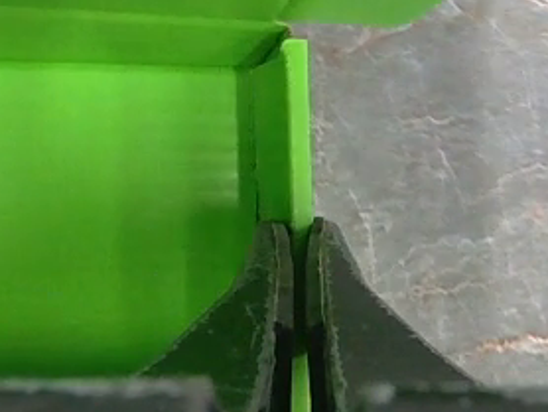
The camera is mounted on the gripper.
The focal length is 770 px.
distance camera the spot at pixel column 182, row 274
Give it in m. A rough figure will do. 0.16 meters
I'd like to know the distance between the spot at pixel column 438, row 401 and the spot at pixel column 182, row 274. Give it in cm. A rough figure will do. 13 centimeters
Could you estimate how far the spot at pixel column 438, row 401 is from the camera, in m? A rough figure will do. 0.03 meters
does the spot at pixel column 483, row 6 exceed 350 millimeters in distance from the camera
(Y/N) N
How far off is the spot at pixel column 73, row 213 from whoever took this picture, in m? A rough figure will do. 0.15 meters
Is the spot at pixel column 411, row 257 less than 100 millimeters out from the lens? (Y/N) N
